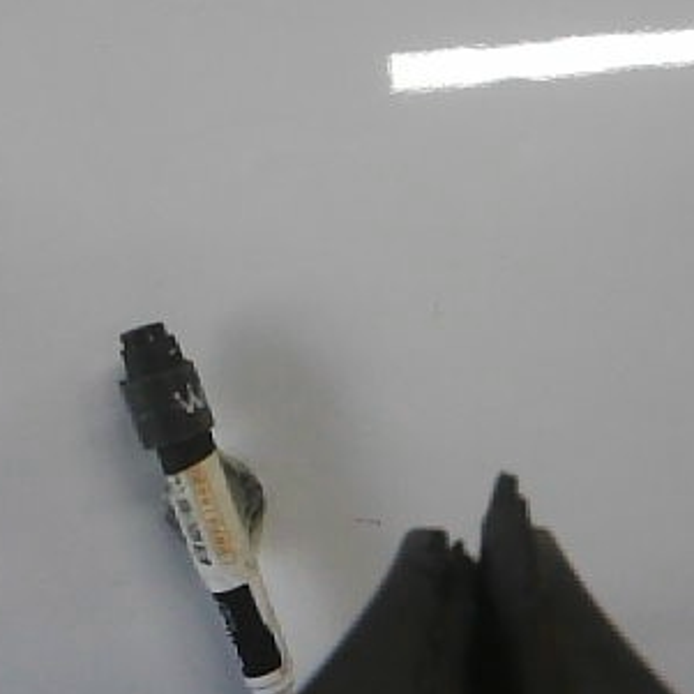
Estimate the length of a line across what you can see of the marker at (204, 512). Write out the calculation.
Real size: about 1.7 cm
Endpoints: (177, 523), (233, 502)
Size in pixels = sqrt((233 - 177)^2 + (523 - 502)^2) = 60 px
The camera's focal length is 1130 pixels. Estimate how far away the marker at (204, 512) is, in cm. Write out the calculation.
Depth = focal length * real size / size in pixels = 1130 * 1.7 / 60 = 32.0 cm
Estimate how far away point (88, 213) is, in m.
0.337
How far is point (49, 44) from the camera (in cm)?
32.9
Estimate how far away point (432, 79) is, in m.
0.345
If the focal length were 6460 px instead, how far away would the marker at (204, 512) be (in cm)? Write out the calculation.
Depth = focal length * real size / size in pixels = 6460 * 1.7 / 60 = 183.0 cm
